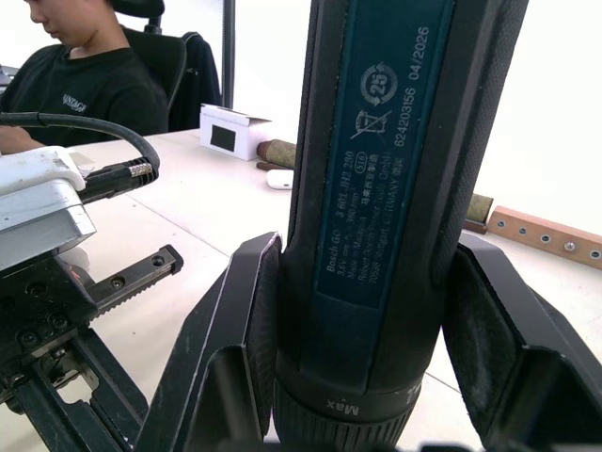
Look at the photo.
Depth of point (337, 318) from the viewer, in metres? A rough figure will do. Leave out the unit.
0.07
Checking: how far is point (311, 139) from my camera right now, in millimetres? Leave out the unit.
67
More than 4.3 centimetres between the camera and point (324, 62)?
Yes
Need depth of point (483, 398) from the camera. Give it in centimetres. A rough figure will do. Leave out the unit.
6
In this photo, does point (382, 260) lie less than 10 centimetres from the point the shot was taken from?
Yes
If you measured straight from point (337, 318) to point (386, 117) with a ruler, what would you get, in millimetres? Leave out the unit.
40
